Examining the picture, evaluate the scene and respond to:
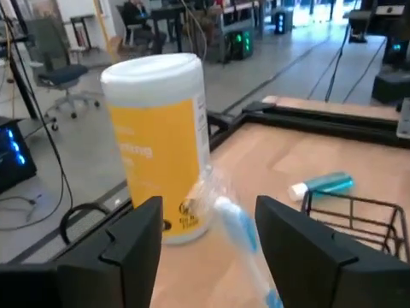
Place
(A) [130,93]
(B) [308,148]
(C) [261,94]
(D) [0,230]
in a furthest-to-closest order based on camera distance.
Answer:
(C) [261,94] → (D) [0,230] → (B) [308,148] → (A) [130,93]

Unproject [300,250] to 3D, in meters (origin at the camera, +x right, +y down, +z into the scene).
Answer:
(0.025, 0.026, 0.075)

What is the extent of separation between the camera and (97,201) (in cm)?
173.3

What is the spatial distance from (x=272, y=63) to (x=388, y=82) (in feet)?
5.753

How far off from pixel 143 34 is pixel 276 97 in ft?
13.892

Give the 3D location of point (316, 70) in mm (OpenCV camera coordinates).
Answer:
(1421, -1070, 3676)

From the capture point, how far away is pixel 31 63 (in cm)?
296.3

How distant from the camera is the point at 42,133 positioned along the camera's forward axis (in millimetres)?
2796

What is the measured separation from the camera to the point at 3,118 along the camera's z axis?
1986 mm

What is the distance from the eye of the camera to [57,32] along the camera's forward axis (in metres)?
3.138

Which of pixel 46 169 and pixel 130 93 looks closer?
pixel 130 93

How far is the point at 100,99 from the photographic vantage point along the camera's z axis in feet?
11.758

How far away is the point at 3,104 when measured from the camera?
109.00 inches

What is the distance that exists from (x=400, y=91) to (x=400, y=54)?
2.934 feet

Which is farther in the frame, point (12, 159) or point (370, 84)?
point (370, 84)

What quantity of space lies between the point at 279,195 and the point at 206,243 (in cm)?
13.5

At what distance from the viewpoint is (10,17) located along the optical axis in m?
2.301
